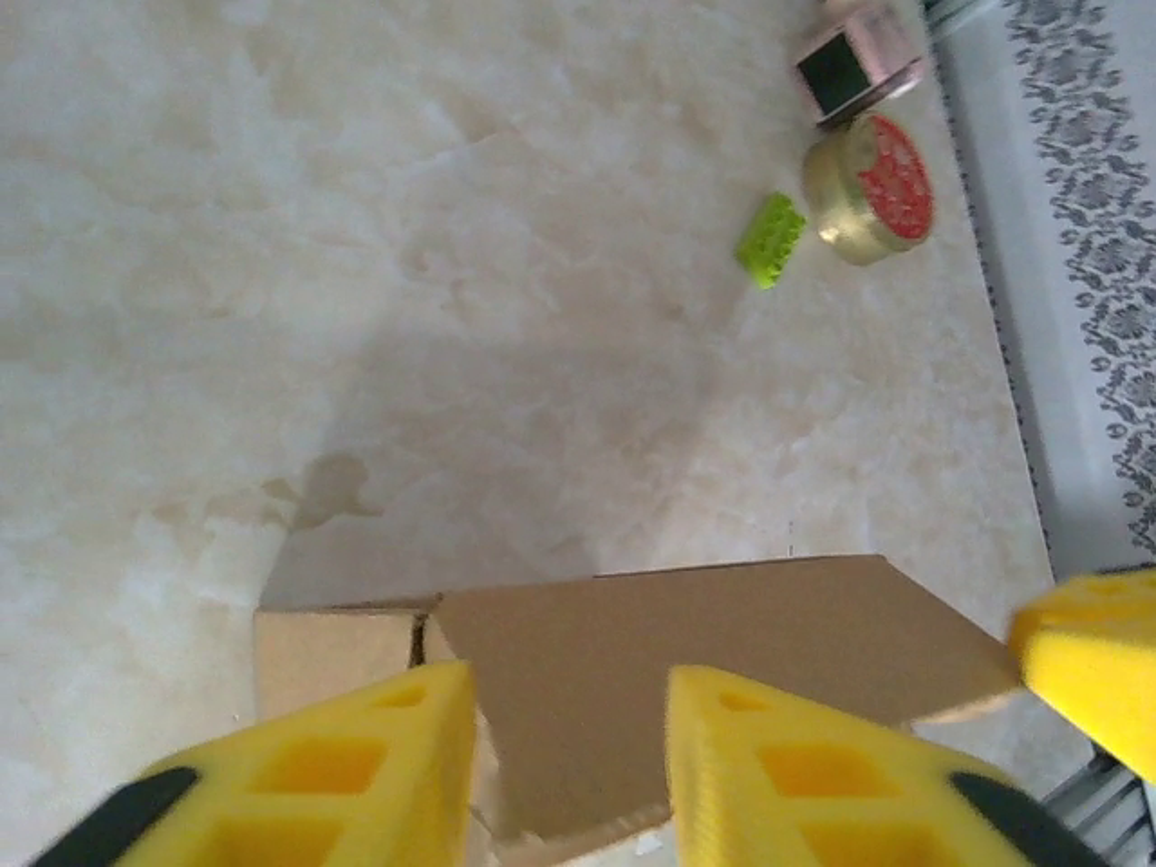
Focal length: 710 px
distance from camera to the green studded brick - 439mm
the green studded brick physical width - 30mm
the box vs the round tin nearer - The box
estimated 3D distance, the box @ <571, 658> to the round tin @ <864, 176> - 438mm
